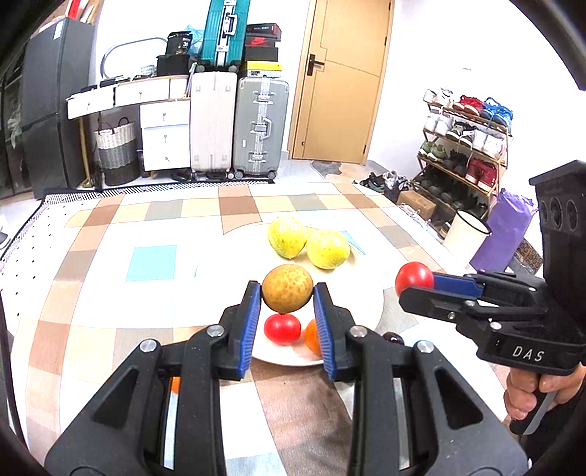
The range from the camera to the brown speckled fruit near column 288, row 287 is 112 millimeters.
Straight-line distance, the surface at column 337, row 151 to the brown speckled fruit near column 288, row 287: 2715 millimeters.
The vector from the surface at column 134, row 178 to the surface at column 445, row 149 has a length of 2750 millimeters.
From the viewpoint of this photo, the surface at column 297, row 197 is 524 millimeters away.
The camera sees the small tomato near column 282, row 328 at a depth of 211 millimeters.
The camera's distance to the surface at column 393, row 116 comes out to 2214 millimeters.
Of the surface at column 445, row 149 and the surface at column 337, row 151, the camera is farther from the surface at column 337, row 151.
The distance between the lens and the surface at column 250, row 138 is 1652 millimeters.
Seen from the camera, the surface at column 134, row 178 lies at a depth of 1646 millimeters.
